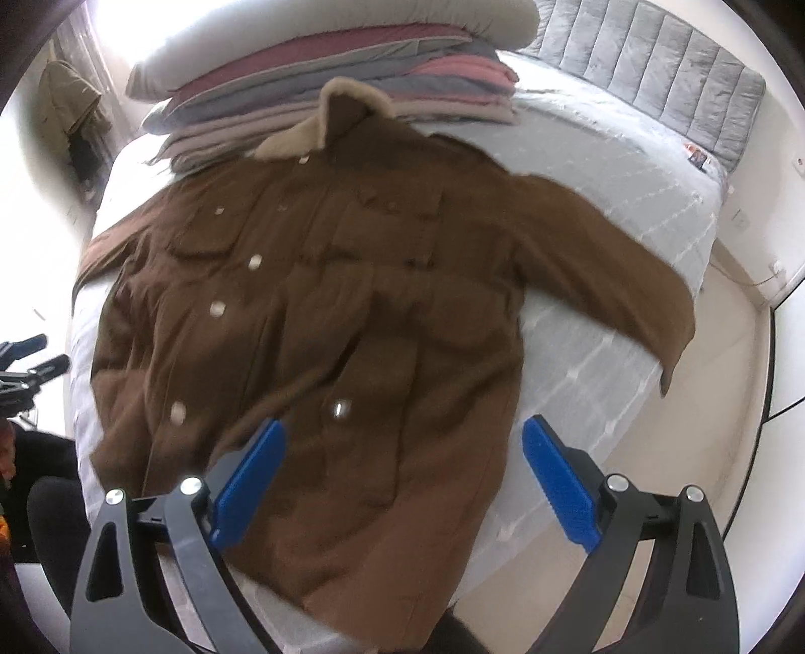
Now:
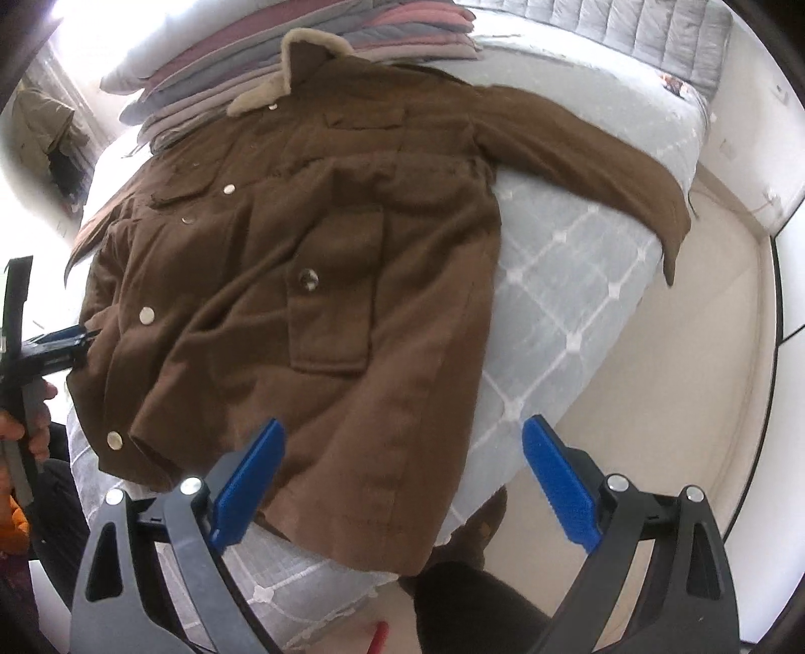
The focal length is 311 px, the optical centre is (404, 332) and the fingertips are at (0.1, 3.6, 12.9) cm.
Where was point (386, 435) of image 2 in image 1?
[411, 564]
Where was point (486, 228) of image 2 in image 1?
[510, 377]
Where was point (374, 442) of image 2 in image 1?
[400, 567]
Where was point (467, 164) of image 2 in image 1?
[501, 297]
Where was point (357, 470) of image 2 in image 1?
[385, 585]
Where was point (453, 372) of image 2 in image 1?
[467, 521]
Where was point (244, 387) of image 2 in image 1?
[287, 504]
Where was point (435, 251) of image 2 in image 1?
[462, 397]
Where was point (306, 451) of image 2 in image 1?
[342, 565]
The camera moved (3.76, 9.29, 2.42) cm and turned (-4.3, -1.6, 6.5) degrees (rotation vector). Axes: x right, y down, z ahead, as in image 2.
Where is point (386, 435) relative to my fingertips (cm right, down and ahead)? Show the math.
Same point in image 1: (411, 564)
Lens distortion: too large to triangulate
Estimated depth: about 16.0 cm
Right of the camera: about -1.0 cm
Down from the camera: about 5.5 cm
Offset = (right, down, depth) - fingertips = (-1.0, 5.5, 16.0) - (0.1, 3.6, 12.9) = (-1.1, 1.9, 3.1) cm
Between the fingers? no
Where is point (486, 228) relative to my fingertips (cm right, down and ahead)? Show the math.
Same point in image 1: (510, 377)
Lens distortion: too large to triangulate
Estimated depth: about 23.3 cm
Right of the camera: about 6.6 cm
Down from the camera: about -8.3 cm
Offset = (right, down, depth) - fingertips = (6.6, -8.3, 23.3) - (0.1, 3.6, 12.9) = (6.5, -11.9, 10.4) cm
Between the fingers? no
